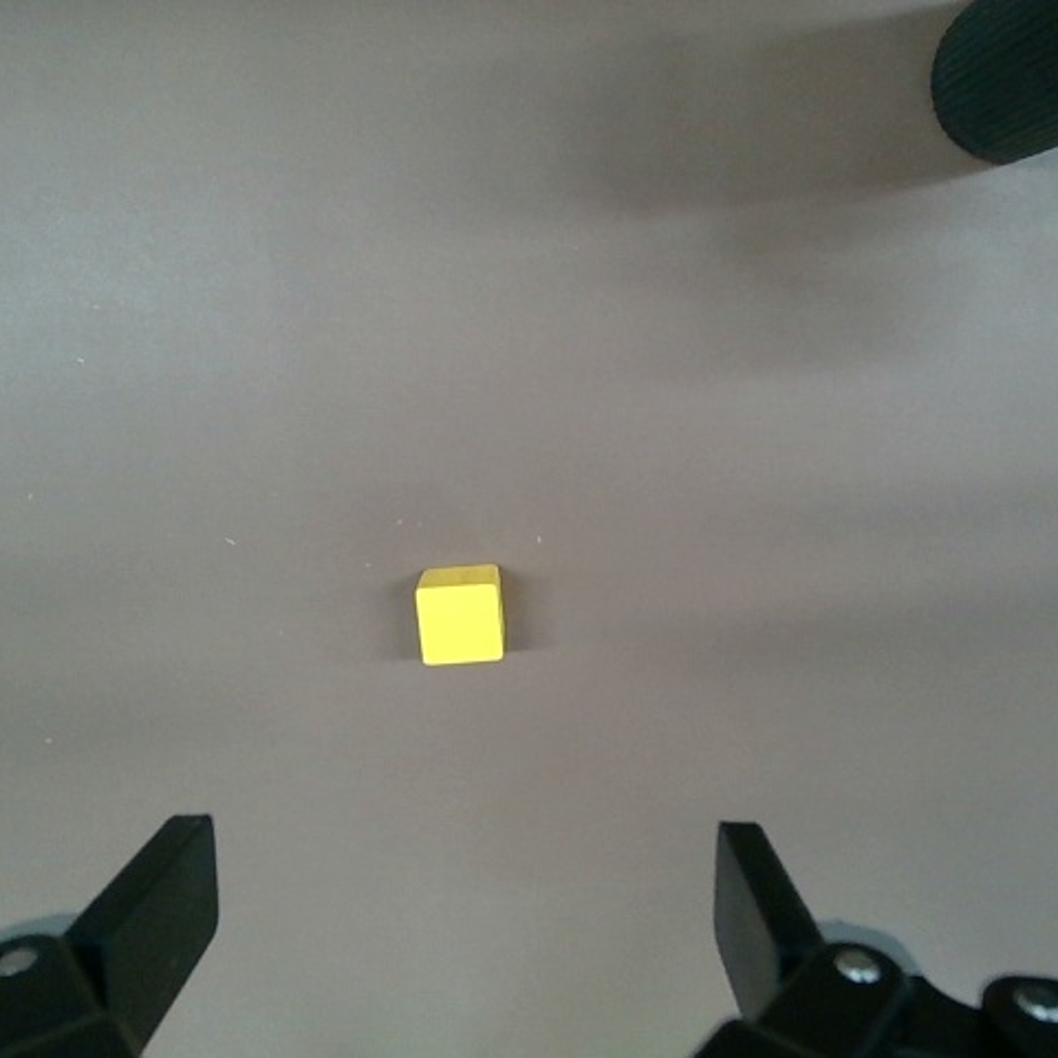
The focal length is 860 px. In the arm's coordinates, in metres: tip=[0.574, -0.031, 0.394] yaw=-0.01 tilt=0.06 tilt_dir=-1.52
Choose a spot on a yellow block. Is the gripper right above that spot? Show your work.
Yellow block: pixel (459, 596)
Where the gripper would land: (504, 517)
Gap right in the image: about -0.027 m
Gap up in the image: about -0.038 m
Image right, in the arm's axes = (cos(yaw), sin(yaw)) = (cos(-0.01), sin(-0.01)) = (1.000, -0.010)
Image up, in the arm's axes = (-sin(yaw), cos(yaw)) = (0.010, 1.000)
Move = gap right * image right + gap up * image up = -0.027 * (1.000, -0.010) + (-0.038) * (0.010, 1.000) = (-0.027, -0.038) m
Goal = tip + move = (0.574, -0.031) + (-0.027, -0.038) = (0.547, -0.069) m
Length of the move = sqrt((-0.027)^2 + (-0.038)^2) = 0.047 m
Lined up (within 0.02 m)? 0.047 >= 0.02, so no
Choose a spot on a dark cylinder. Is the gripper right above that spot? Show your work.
Dark cylinder: pixel (1032, 76)
Where the gripper would land: (504, 517)
Gap right in the image: about 0.258 m
Gap up in the image: about 0.229 m
Image right, in the arm's axes = (cos(yaw), sin(yaw)) = (cos(-0.01), sin(-0.01)) = (1.000, -0.010)
Image up, in the arm's axes = (-sin(yaw), cos(yaw)) = (0.010, 1.000)
Move = gap right * image right + gap up * image up = 0.258 * (1.000, -0.010) + 0.229 * (0.010, 1.000) = (0.260, 0.226) m
Goal = tip + move = (0.574, -0.031) + (0.260, 0.226) = (0.834, 0.195) m
Length of the move = sqrt(0.260^2 + 0.226^2) = 0.344 m
Lined up (within 0.02 m)? 0.344 >= 0.02, so no
